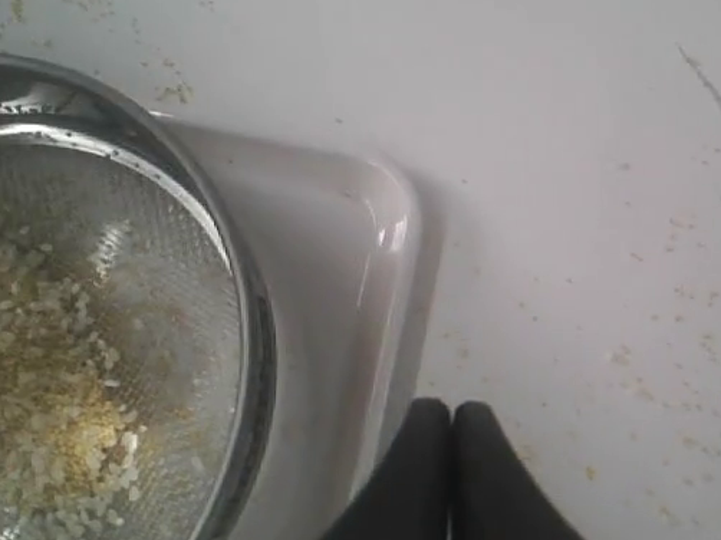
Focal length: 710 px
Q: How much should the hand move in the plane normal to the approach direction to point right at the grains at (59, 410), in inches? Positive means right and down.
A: -5.3, 1.8
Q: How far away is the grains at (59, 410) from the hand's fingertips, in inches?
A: 7.1
